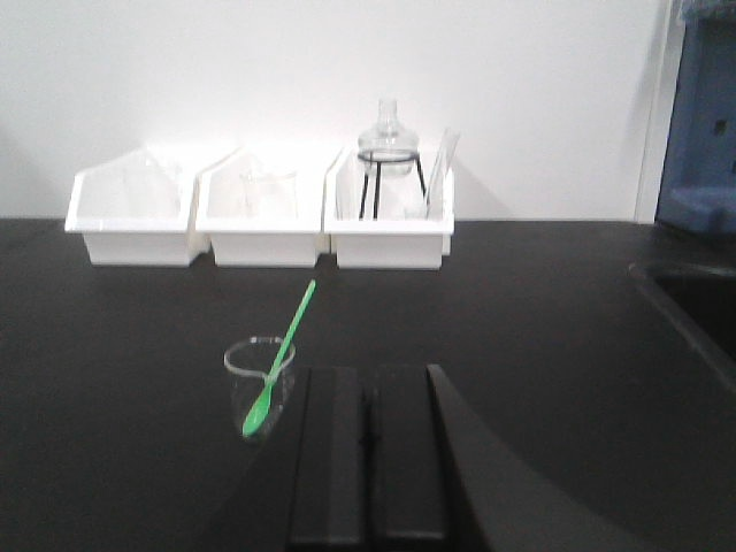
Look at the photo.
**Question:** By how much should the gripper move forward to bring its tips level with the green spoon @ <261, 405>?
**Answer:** 9 inches

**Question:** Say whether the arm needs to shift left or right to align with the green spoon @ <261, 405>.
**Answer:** left

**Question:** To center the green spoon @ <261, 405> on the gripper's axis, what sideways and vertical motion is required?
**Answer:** 3 inches left, 6 inches down

